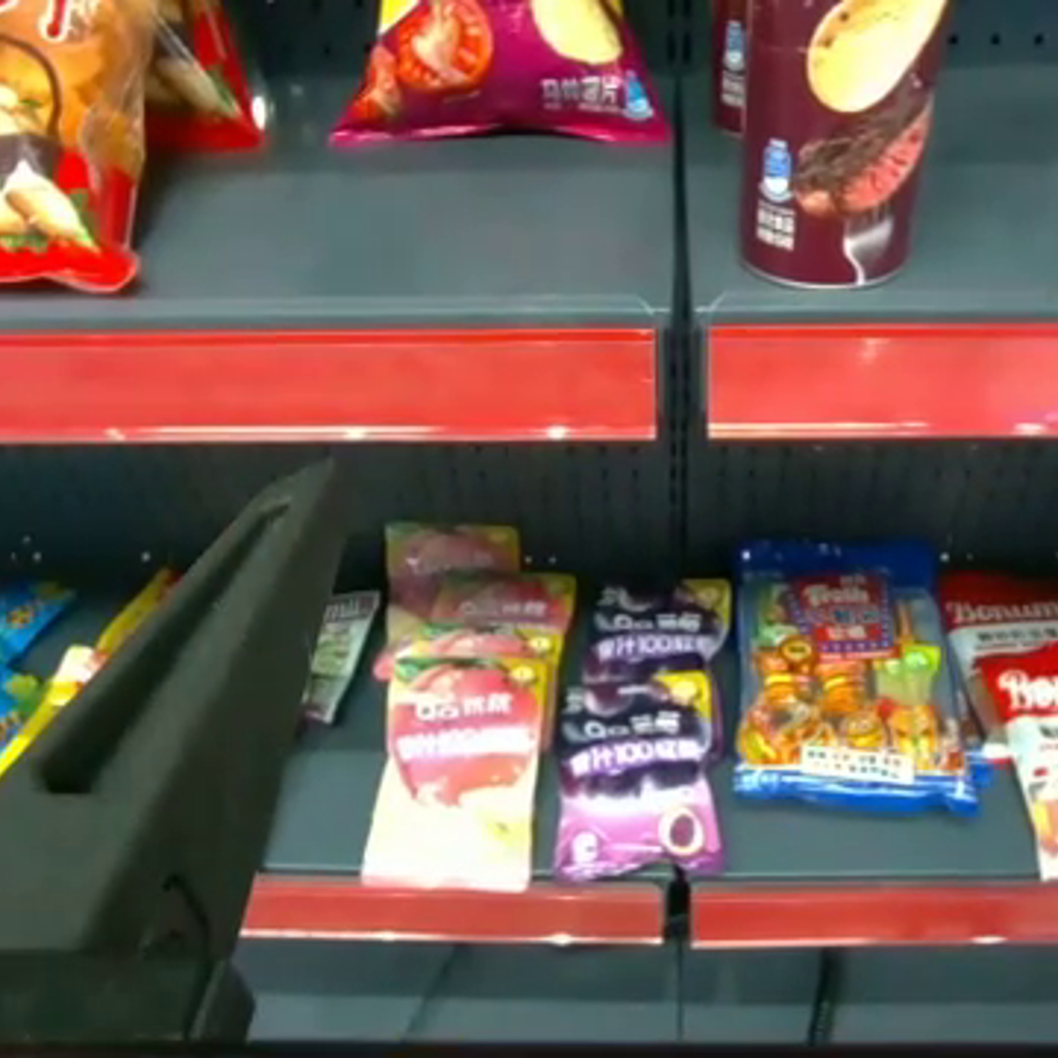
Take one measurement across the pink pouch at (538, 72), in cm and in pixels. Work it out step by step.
True size ≈ 13.7 cm
Edges: (365, 72), (645, 72)
Size in the image = 645 - 365 = 280 px
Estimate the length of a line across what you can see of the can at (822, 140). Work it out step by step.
True size ≈ 6.2 cm
Edges: (746, 136), (928, 146)
Size in the image = √((928 - 746)² + (146 - 136)²) = 182 px
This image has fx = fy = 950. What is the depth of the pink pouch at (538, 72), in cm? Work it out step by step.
Depth = focal length × true size / size in the image = 950 × 13.7 / 280 = 46.5 cm
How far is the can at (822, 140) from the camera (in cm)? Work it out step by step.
Depth = focal length × true size / size in the image = 950 × 6.2 / 182 = 32.4 cm
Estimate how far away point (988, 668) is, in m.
0.692
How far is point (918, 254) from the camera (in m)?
0.357
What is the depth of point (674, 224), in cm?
39.7
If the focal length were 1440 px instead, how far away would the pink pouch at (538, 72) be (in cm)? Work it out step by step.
Depth = focal length × true size / size in the image = 1440 × 13.7 / 280 = 70.5 cm
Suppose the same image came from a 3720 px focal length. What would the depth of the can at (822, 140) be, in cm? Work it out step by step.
Depth = focal length × true size / size in the image = 3720 × 6.2 / 182 = 126.7 cm
